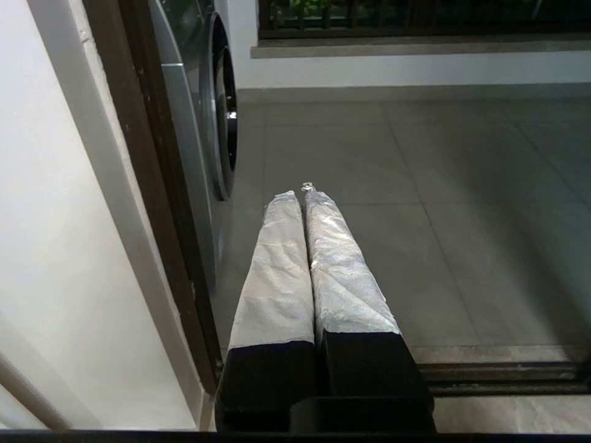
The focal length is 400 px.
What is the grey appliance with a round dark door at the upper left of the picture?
A front-loading washing machine
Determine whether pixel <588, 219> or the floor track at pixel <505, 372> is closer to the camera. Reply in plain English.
It's the floor track at pixel <505, 372>.
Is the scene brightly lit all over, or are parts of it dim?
Parts of it are dim, especially the floor on the right.
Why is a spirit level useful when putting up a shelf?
Its bubble shows whether the shelf is truly horizontal.
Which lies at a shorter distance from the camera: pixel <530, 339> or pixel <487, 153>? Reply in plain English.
I'd say pixel <530, 339>.
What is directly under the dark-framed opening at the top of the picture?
A ledge on a white wall
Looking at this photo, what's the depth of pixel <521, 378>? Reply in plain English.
About 1.03 m.
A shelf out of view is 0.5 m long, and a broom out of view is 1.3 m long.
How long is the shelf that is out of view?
The shelf is 0.5 m long.
